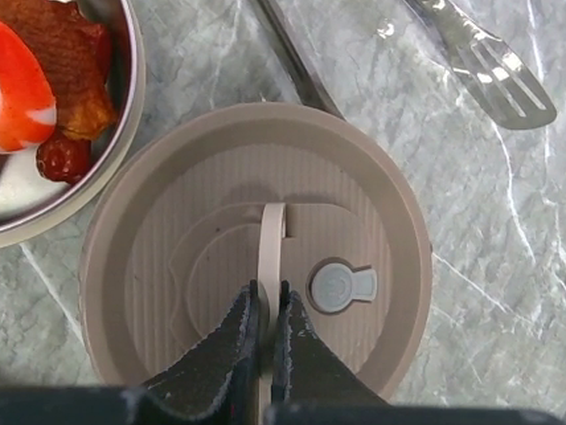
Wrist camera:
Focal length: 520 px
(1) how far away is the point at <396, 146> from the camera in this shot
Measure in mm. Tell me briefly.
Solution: In camera coordinates, the point at <396, 146> has a depth of 257 millimetres.
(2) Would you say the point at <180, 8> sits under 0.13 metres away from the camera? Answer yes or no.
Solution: No.
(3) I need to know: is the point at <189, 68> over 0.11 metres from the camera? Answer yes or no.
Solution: Yes.
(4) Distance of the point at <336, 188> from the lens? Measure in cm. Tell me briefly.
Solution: From where the picture was taken, the point at <336, 188> is about 17.2 centimetres away.
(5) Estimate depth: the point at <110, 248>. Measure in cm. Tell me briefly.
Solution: From the lens, the point at <110, 248> is about 14.6 centimetres away.
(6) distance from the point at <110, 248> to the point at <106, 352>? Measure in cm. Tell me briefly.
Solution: Measured in 3D, the distance from the point at <110, 248> to the point at <106, 352> is 2.9 centimetres.
